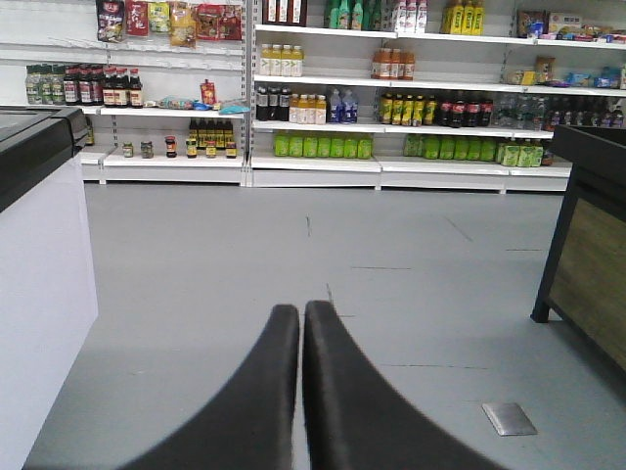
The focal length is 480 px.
(1) Which object lies further away from the lens, the spot at pixel (174, 142) or the spot at pixel (560, 287)?
Solution: the spot at pixel (174, 142)
(2) Which object lies further away from the lens, the spot at pixel (610, 267) or the spot at pixel (40, 91)?
Solution: the spot at pixel (40, 91)
(3) Which object lies further away from the lens, the stocked shelves at (313, 148) or the spot at pixel (121, 324)?
Solution: the stocked shelves at (313, 148)
